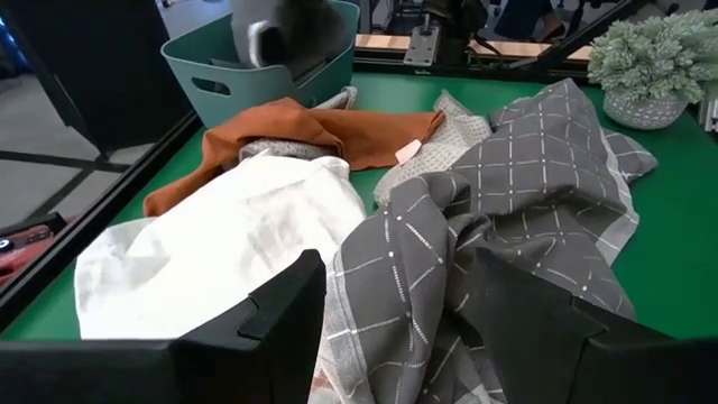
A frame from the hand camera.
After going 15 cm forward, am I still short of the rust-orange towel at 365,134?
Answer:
Yes
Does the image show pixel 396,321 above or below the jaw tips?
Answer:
Below
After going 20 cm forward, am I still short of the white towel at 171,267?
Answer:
No
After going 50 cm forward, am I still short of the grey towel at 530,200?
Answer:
No
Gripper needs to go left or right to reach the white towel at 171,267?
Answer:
Left
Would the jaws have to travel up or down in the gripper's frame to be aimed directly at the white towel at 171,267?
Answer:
Down
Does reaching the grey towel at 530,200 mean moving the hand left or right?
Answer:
Right
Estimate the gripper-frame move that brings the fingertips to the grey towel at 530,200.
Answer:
14.6 cm right, 5.6 cm down, 22.5 cm forward
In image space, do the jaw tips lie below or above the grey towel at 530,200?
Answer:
Below
